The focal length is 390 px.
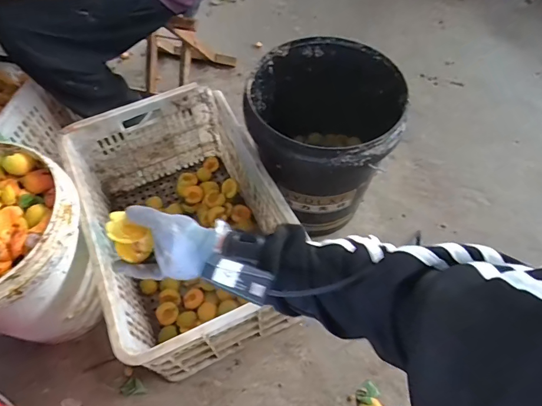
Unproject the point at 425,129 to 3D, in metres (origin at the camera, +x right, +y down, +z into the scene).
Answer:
(0.464, -0.222, 1.191)

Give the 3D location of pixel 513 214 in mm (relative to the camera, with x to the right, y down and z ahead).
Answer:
(606, 29, 996)

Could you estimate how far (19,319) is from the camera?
2.136 feet

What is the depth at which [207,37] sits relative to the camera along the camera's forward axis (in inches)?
58.40

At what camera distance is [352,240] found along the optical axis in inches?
15.96

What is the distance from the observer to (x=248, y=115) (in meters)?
0.721

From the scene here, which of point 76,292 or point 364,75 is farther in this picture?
point 364,75

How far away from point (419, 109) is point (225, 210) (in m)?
0.670

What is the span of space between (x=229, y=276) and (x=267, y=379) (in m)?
0.523

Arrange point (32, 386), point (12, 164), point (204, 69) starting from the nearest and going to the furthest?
1. point (12, 164)
2. point (32, 386)
3. point (204, 69)

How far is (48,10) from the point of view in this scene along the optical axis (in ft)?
2.528

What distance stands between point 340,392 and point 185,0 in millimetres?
970

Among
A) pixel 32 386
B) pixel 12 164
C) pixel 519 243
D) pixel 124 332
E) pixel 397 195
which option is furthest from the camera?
pixel 397 195

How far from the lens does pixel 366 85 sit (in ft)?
2.963

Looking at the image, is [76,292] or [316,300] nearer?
[316,300]

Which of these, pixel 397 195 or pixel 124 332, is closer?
pixel 124 332

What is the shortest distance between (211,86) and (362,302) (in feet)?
3.581

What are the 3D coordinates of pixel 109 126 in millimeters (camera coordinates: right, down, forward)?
(-362, -171, 856)

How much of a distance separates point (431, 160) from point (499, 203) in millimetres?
223

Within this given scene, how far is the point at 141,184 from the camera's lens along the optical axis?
1055 millimetres

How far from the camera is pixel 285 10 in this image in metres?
1.551

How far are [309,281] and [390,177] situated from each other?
0.785m

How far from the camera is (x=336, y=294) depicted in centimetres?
37.8
